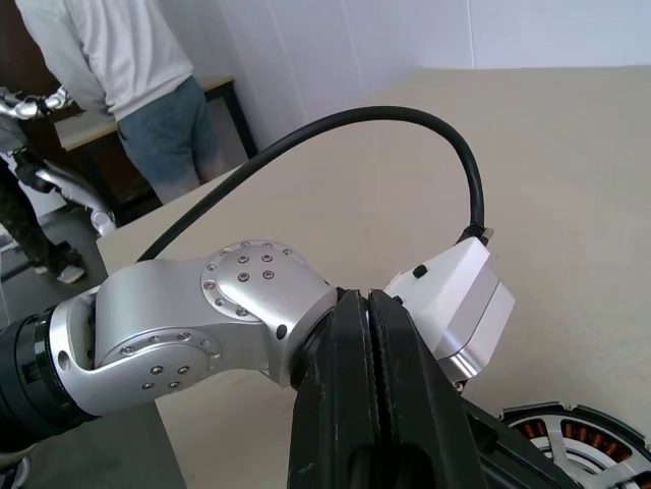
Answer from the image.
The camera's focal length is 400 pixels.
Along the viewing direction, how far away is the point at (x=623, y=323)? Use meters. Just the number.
0.243
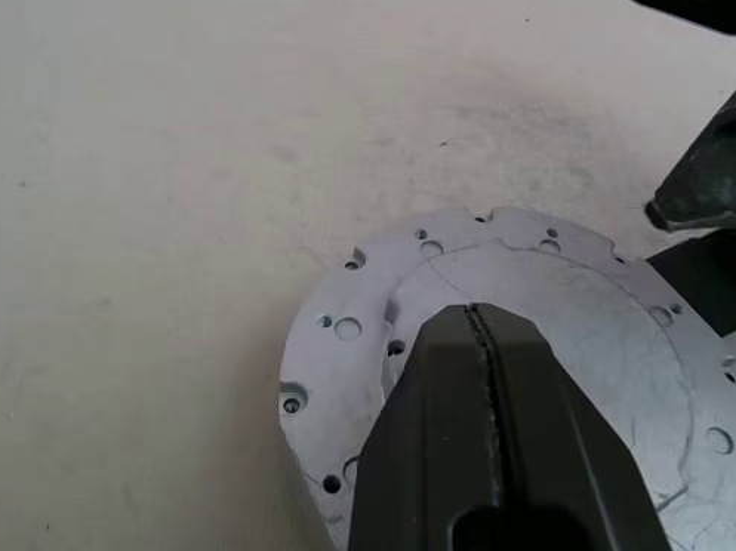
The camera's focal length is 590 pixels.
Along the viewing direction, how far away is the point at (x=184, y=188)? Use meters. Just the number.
0.168
